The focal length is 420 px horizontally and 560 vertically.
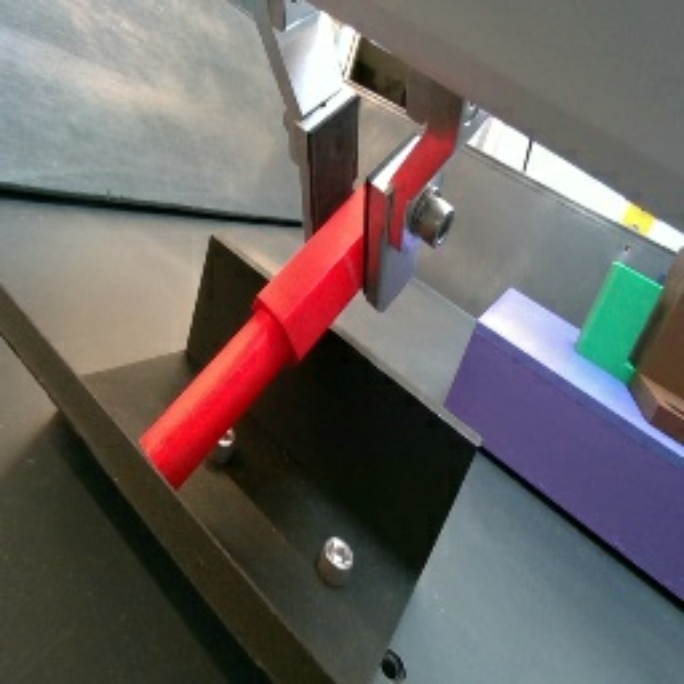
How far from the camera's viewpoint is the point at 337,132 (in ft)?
0.440

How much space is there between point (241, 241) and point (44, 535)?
10.85 inches

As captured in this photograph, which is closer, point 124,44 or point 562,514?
point 562,514

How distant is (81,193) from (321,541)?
0.242m

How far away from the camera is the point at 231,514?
5.02 inches

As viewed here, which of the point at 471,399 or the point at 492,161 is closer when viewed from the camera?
the point at 471,399

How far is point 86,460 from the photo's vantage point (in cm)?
12.9

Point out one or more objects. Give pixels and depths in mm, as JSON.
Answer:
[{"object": "red peg", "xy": [268, 343], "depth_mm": 125}, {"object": "fixture", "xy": [321, 476], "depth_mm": 154}]

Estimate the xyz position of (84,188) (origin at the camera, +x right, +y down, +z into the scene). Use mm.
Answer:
(-164, -76, 271)

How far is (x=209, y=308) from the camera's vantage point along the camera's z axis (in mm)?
174

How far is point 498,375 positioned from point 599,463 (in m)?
0.062

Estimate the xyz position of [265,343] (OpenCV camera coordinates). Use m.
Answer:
(-0.021, 0.000, 0.125)

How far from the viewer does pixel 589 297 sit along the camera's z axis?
18.95 inches

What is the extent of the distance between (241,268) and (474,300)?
432 millimetres

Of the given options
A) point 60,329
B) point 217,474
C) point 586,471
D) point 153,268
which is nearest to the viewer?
point 217,474

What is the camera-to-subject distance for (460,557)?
6.74 inches

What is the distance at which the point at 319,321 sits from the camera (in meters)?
0.132

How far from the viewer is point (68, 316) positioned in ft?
0.591
